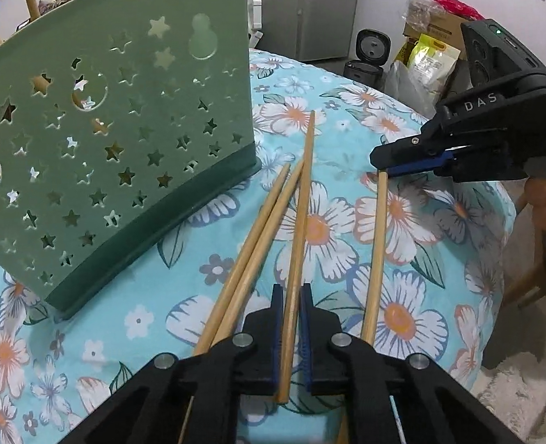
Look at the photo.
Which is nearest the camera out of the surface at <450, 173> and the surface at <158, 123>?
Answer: surface at <158, 123>
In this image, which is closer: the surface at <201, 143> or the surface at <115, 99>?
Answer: surface at <115, 99>
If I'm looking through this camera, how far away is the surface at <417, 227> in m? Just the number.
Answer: 0.148
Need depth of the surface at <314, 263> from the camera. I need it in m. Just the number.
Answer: 0.136
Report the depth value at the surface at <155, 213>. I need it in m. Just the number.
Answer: 0.138
